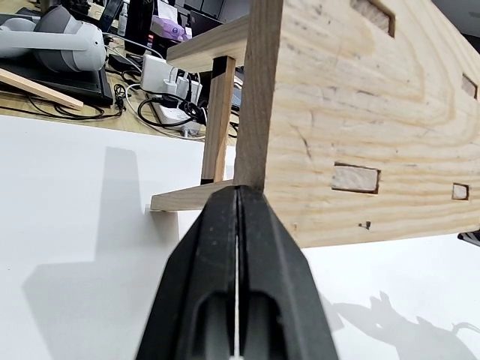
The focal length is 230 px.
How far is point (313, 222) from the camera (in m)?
0.107
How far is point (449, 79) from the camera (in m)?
0.152
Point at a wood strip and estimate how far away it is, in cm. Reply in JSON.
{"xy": [223, 65], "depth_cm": 17.5}
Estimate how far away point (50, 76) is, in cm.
41.9
